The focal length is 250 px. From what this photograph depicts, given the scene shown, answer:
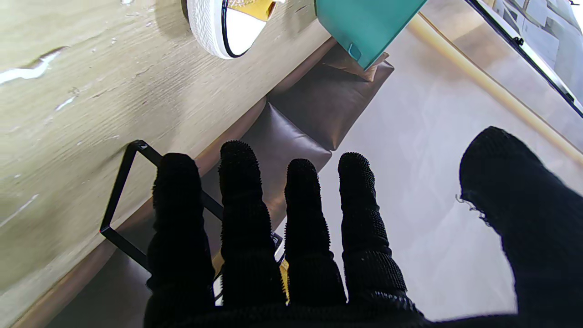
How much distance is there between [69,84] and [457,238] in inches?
29.02

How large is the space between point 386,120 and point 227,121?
431 millimetres

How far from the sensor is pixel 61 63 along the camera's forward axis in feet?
0.494

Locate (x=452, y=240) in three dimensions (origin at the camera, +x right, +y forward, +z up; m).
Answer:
(0.375, 0.601, -0.190)

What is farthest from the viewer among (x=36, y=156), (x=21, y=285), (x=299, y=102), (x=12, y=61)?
(x=299, y=102)

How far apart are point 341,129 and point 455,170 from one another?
0.341 meters

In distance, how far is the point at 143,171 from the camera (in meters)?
0.342

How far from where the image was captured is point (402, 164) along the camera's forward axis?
2.147ft

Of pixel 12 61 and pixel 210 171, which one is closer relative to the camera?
pixel 12 61

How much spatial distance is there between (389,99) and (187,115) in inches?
22.37

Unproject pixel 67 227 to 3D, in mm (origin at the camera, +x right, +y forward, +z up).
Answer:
(-266, 284, -76)

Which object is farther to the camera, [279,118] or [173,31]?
[279,118]

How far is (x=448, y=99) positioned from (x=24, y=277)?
98.7cm

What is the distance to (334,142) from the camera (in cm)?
62.3

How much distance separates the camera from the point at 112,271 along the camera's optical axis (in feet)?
1.360

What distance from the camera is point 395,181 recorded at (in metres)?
0.631

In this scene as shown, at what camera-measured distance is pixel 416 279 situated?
21.75 inches

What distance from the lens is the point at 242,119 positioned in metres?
0.558

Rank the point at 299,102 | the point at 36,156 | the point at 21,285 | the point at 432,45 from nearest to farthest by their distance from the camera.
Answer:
the point at 36,156 < the point at 21,285 < the point at 299,102 < the point at 432,45

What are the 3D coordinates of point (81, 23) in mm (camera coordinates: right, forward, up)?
(-127, 144, 82)

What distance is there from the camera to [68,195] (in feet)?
0.809

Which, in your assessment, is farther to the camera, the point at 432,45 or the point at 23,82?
the point at 432,45

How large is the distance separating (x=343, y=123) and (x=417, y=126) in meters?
0.229
